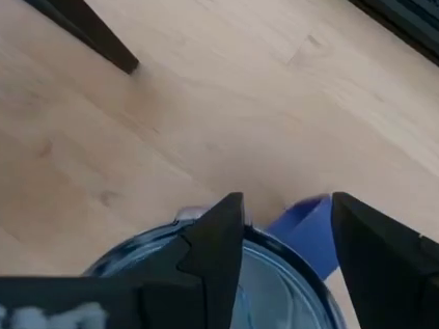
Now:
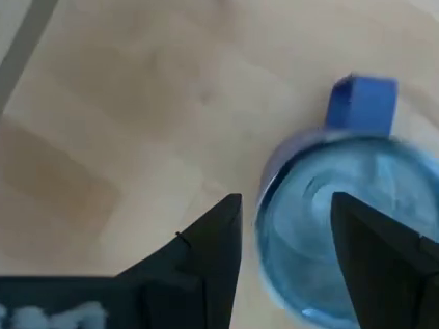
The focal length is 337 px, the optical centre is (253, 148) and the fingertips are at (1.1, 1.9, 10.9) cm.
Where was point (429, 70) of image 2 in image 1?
[362, 178]
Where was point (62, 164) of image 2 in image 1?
out of view
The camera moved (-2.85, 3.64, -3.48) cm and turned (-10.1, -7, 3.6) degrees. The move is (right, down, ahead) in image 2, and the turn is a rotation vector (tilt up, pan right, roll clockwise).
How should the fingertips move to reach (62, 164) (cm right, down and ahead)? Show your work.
Same point in image 1: out of view, so can't triangulate
Estimated depth ≈ 27.1 cm
Right of the camera = (x - centre x) × depth / focal length = (62 - 253) × 27.1 / 337 = -15.4 cm
Down from the camera = (y - centre y) × depth / focal length = (164 - 148) × 27.1 / 337 = 1.3 cm
From the fingertips = (right, down, depth) - fingertips = (-15.4, 1.3, 27.1) - (1.1, 1.9, 10.9) = (-16.5, -0.6, 16.2) cm
Would the fingertips close on that exact spot? no
